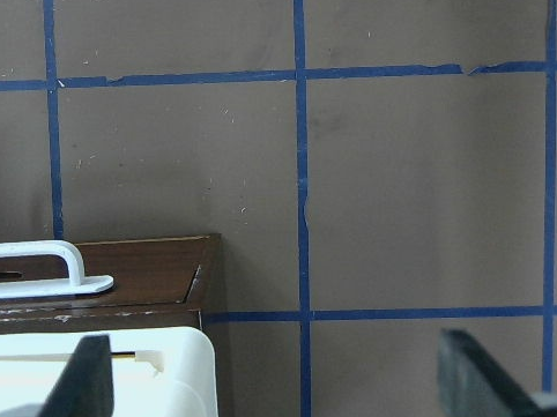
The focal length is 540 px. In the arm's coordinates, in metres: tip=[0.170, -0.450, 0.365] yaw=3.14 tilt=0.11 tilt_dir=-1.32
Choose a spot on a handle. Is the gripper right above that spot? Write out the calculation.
Handle: at (62, 248)
Where the gripper would land: (258, 211)
Offset right in the picture ≈ -0.141 m
Offset up in the picture ≈ -0.007 m
Picture right, in the arm's axes = (cos(yaw), sin(yaw)) = (cos(3.14), sin(3.14)) = (-1.000, 0.002)
Picture up, in the arm's axes = (-sin(yaw), cos(yaw)) = (-0.002, -1.000)
Move = offset right * picture right + offset up * picture up = -0.141 * (-1.000, 0.002) + (-0.007) * (-0.002, -1.000) = (0.141, 0.007) m
New position = tip + move = (0.170, -0.450) + (0.141, 0.007) = (0.311, -0.443) m
Length of the move = sqrt(0.141^2 + 0.007^2) = 0.141 m
Lined up (within 0.02 m)? 0.141 >= 0.02, so no
